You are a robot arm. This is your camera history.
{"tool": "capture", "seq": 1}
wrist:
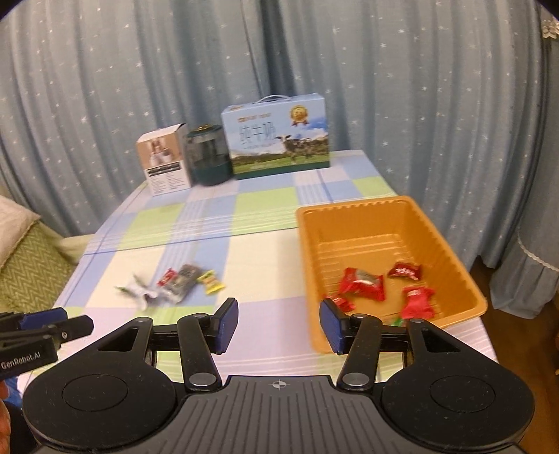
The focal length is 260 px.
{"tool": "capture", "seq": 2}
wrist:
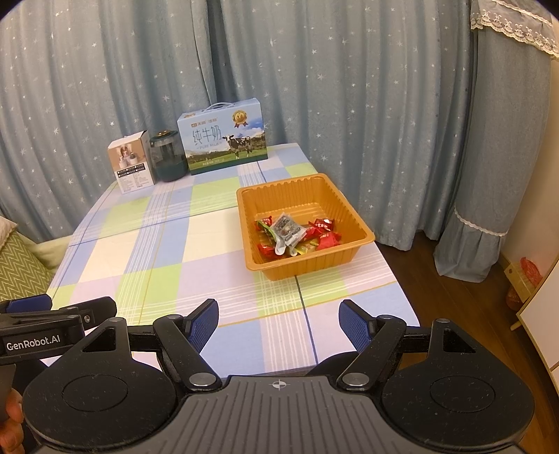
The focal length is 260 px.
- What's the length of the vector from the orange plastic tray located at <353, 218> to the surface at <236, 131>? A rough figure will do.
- 531 mm
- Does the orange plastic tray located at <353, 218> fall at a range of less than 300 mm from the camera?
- no
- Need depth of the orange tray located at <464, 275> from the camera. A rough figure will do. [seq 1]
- 271 mm
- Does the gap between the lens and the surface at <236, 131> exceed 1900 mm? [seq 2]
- no
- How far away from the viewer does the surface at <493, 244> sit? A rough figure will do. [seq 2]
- 1047 mm
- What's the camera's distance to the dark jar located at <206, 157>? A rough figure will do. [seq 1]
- 693 mm
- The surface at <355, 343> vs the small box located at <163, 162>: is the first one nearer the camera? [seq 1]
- yes
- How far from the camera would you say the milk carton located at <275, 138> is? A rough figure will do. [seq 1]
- 663 mm
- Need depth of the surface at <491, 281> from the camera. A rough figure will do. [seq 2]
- 1234 mm
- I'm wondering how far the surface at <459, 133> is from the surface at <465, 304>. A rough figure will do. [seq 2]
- 933 mm
